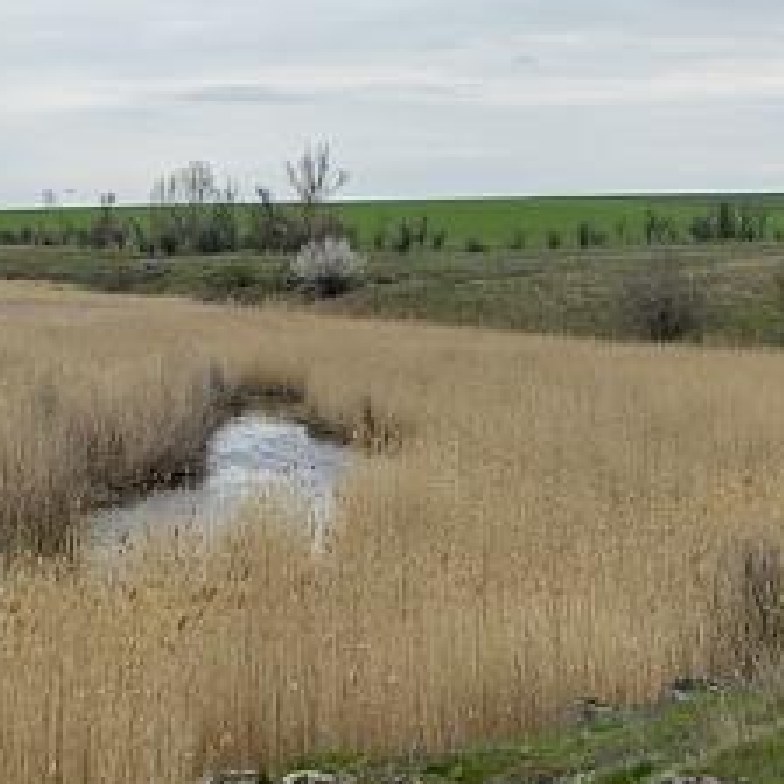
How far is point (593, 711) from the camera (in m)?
10.41
